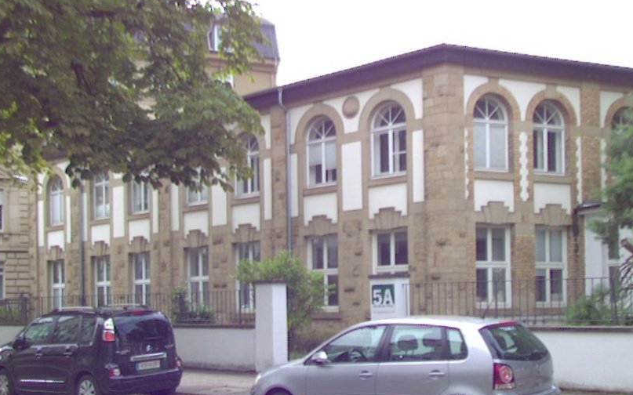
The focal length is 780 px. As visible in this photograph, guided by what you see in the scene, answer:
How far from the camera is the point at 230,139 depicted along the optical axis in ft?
47.1

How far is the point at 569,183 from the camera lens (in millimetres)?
22579

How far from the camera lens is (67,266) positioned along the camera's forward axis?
3145cm

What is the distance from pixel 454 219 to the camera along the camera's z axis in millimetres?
20784

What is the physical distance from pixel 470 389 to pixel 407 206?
13.8m

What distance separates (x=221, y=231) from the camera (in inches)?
1024

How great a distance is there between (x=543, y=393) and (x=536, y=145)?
1557 centimetres

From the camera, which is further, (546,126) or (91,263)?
(91,263)

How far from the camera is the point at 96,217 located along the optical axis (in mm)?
30899

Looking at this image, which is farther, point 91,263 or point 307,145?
point 91,263

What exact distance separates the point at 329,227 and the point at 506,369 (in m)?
15.3

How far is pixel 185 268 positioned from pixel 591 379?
17645 mm

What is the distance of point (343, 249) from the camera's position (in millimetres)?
22747

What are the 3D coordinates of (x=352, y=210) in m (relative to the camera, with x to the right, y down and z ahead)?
(1.02, 0.39, 22.67)

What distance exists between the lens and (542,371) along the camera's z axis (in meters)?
8.14

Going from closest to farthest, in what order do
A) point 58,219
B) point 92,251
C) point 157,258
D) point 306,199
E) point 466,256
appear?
point 466,256, point 306,199, point 157,258, point 92,251, point 58,219

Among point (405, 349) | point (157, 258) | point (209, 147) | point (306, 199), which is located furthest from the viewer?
point (157, 258)

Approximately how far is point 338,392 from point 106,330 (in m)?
4.70

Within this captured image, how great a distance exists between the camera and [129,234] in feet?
95.7

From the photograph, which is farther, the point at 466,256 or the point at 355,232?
the point at 355,232

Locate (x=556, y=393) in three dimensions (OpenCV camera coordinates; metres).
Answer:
(2.55, 2.04, 8.26)

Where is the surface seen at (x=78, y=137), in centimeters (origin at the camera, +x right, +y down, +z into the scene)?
(-446, -108, 1472)

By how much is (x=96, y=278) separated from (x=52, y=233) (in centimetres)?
326
